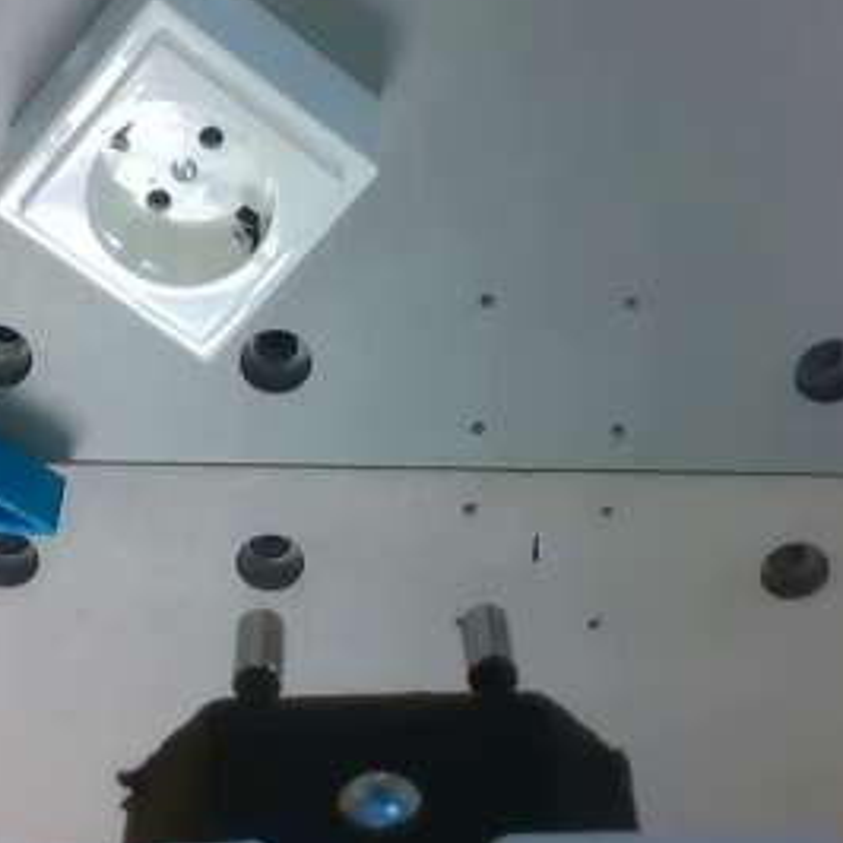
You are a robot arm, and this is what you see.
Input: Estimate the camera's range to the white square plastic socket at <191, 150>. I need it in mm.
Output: Roughly 419 millimetres.
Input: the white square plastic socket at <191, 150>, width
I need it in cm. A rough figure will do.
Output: Approximately 6 centimetres.
